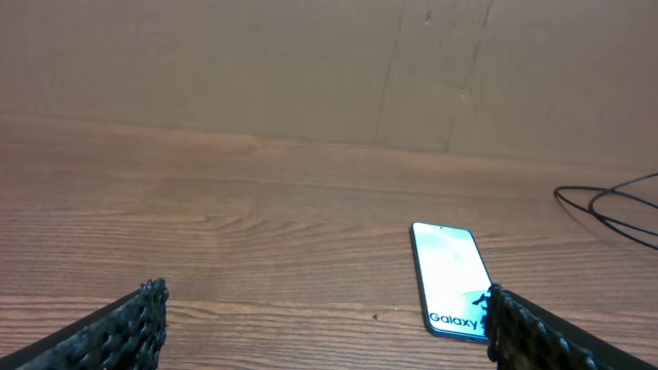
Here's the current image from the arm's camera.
Does aligning the hand with the phone at pixel [450, 268] involve moving right?
Yes.
What depth does the camera see the phone at pixel [450, 268] at?
Approximately 35.2 cm.
